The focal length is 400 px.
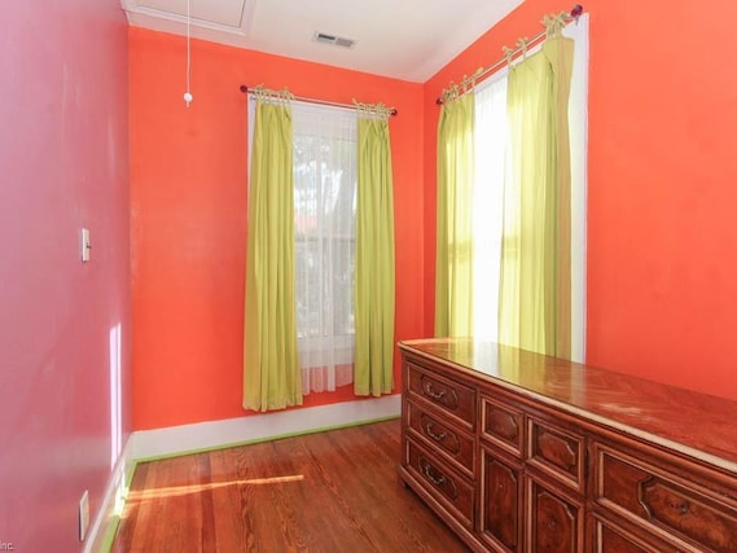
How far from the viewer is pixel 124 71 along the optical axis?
2465 mm

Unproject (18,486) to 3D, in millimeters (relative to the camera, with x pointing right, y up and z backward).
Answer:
(-823, -495, -965)

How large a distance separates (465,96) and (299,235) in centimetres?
150

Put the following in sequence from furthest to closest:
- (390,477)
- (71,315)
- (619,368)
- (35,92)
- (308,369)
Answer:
1. (308,369)
2. (390,477)
3. (619,368)
4. (71,315)
5. (35,92)

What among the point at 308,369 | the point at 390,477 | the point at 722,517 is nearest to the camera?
the point at 722,517

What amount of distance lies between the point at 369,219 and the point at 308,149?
68cm

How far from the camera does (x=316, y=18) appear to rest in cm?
253

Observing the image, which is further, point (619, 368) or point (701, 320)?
point (619, 368)

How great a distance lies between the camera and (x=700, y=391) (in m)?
1.42

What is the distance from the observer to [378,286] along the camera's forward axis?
10.2 feet

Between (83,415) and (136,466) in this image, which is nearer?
(83,415)

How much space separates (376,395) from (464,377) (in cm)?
151

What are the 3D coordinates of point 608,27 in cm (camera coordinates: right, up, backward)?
(108, 112, -176)

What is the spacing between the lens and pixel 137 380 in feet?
8.72

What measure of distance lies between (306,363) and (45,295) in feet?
6.41

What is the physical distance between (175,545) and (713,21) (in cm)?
302

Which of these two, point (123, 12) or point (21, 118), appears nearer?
point (21, 118)

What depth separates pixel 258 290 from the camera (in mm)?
2756

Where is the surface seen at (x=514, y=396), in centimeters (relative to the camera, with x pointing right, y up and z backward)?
(54, -44, -144)

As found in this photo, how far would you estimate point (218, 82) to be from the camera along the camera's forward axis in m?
2.81

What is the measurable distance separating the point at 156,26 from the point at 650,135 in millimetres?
2937

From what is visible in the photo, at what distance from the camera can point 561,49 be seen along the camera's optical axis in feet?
6.19

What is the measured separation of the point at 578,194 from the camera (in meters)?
1.90
